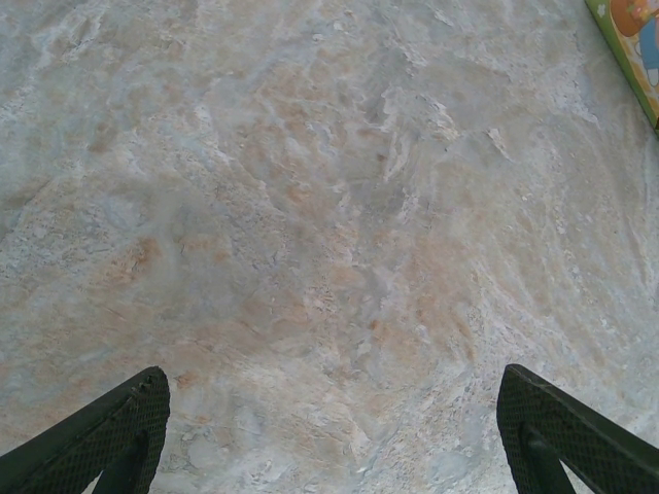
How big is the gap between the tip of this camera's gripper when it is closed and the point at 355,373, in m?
0.106

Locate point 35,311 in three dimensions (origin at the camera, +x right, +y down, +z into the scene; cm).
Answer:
(-12.8, 2.7, 17.5)

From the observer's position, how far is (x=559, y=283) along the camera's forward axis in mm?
234

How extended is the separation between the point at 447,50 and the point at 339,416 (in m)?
0.229

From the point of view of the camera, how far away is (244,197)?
20.7 cm

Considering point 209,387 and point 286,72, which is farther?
point 286,72

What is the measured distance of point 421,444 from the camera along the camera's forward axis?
19.6cm

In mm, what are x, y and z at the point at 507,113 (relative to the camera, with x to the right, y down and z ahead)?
(114, -87, 256)

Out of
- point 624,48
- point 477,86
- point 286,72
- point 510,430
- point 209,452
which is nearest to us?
point 510,430

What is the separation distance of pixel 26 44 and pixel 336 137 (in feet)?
0.538

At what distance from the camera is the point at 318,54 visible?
0.237 m

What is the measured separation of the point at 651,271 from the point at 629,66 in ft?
0.476

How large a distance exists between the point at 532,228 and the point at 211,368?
19.6 cm

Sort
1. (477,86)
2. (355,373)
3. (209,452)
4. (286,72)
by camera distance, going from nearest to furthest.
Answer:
(209,452)
(355,373)
(286,72)
(477,86)

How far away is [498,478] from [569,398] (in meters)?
0.157

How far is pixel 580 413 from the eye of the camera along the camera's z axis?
2.68 inches

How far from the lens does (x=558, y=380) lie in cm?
22.0

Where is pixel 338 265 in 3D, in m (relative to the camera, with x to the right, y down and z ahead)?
(0.005, 0.008, 0.209)

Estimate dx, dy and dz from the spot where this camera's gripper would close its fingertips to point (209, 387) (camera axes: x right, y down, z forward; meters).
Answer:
(-0.055, 0.030, 0.087)

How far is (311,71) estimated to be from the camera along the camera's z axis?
9.19 inches

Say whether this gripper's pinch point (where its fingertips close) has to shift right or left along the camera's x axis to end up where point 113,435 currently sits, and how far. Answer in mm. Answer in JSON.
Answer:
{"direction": "left", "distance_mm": 41}

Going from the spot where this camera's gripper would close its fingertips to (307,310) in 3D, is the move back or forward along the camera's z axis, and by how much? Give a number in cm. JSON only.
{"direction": "forward", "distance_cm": 10.4}

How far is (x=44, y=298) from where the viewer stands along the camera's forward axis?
17.7 cm

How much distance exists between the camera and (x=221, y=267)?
0.196 meters

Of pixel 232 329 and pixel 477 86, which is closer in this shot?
pixel 232 329

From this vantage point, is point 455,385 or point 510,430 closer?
point 510,430

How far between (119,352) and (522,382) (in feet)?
0.538
